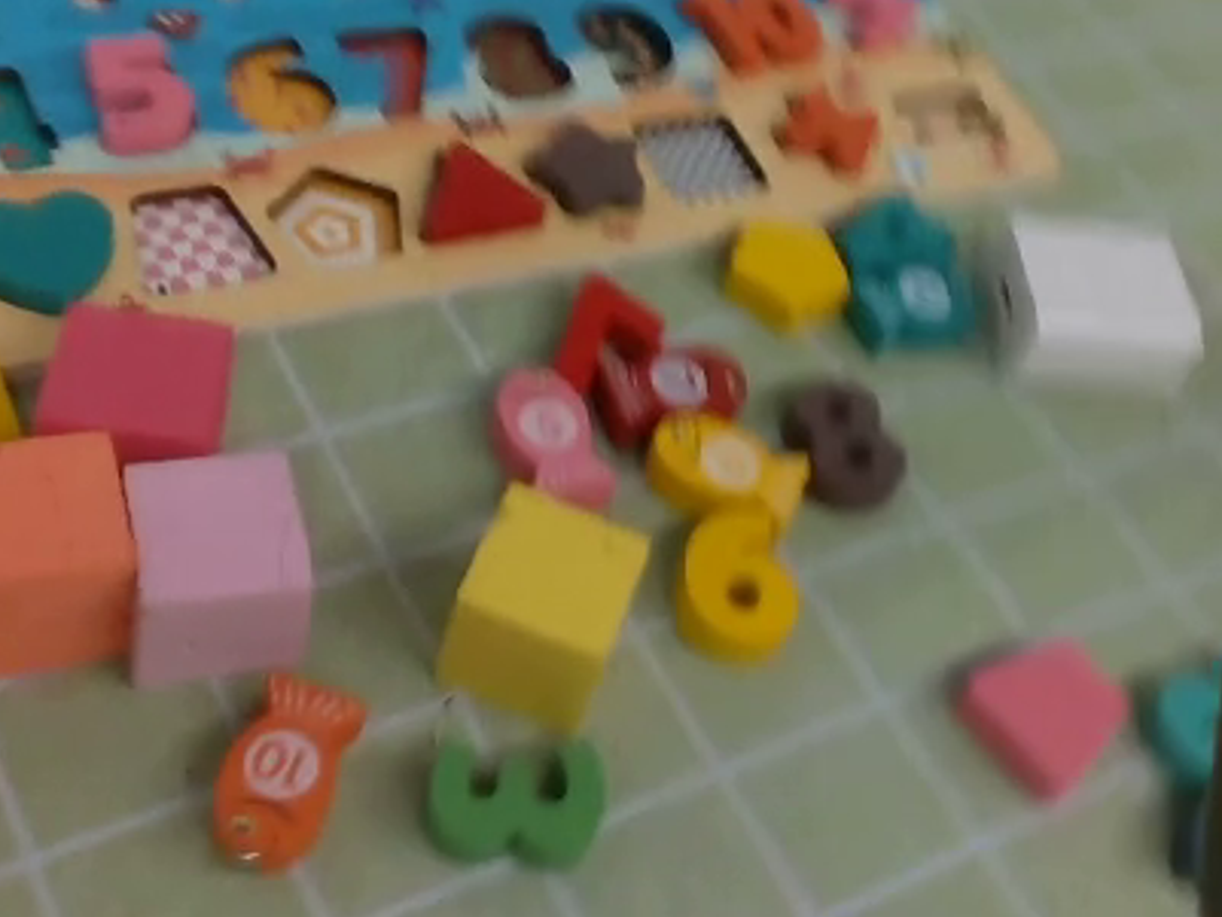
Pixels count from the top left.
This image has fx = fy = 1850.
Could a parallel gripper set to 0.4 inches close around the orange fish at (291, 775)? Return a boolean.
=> False
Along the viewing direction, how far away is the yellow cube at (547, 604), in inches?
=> 15.4 inches.
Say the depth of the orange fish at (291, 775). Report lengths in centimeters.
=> 37.7 centimeters.
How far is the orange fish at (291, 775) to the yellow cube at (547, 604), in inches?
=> 2.4 inches.
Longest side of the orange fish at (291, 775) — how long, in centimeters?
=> 4.0 centimeters.
